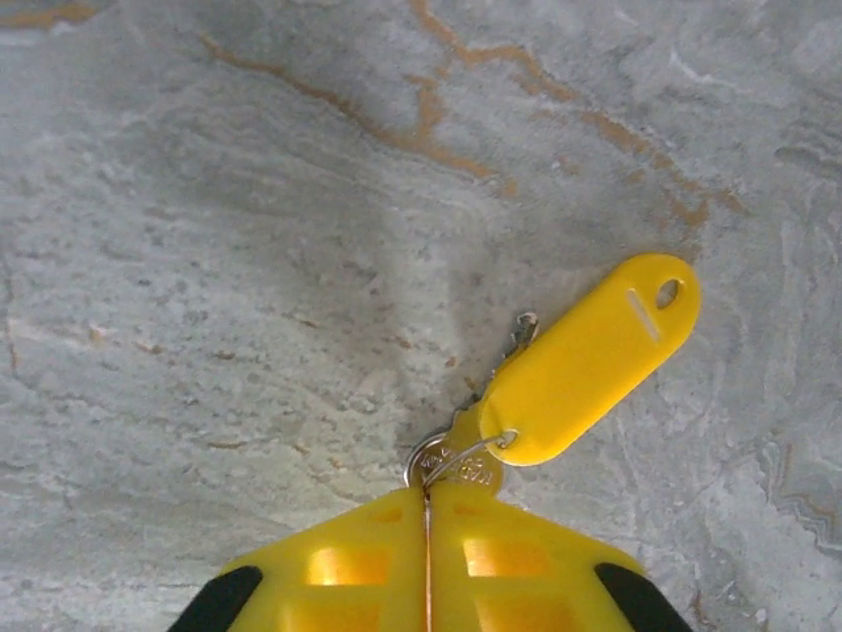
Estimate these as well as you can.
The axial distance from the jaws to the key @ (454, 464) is 0.6cm.
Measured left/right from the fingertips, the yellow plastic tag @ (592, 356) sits 2.9cm right.
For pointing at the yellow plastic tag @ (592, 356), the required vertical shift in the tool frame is up.
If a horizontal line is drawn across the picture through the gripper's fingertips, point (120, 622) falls below it.
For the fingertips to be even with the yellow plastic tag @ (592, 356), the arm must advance 1.0cm.
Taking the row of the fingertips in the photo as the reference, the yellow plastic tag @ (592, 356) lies above it.
